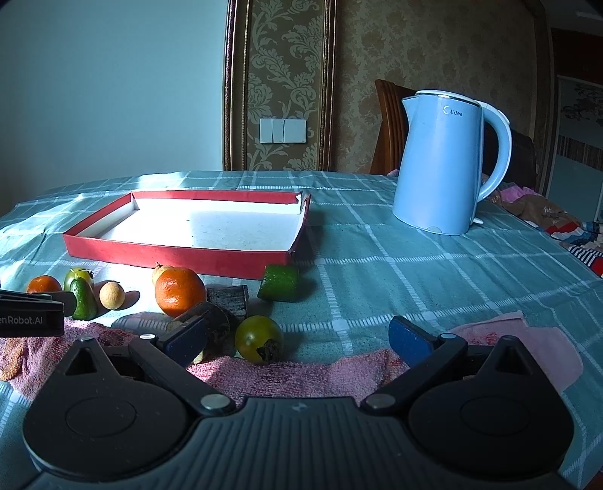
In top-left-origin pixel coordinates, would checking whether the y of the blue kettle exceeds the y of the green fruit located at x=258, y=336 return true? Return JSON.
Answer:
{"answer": "no"}
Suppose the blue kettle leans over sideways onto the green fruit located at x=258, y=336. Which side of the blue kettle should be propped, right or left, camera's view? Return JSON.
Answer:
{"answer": "left"}
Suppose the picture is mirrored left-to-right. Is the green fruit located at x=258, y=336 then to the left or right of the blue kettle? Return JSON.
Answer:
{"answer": "right"}
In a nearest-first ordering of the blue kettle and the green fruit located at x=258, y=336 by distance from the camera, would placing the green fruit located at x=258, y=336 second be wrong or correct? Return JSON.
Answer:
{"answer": "wrong"}
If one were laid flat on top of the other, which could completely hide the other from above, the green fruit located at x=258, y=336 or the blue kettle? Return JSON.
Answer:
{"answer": "the blue kettle"}
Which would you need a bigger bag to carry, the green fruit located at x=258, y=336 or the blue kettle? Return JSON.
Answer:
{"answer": "the blue kettle"}
